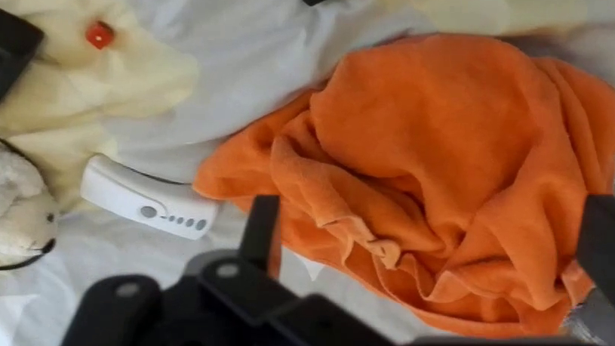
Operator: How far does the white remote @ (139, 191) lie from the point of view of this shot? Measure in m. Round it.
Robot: about 0.52 meters
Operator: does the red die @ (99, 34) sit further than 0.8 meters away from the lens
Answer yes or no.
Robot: no
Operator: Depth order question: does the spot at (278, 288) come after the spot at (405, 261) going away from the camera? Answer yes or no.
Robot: no
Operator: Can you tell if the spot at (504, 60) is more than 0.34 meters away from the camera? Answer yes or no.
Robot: yes
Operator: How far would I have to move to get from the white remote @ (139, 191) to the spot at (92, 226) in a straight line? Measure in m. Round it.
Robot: about 0.09 meters
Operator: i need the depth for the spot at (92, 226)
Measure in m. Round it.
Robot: about 0.57 meters
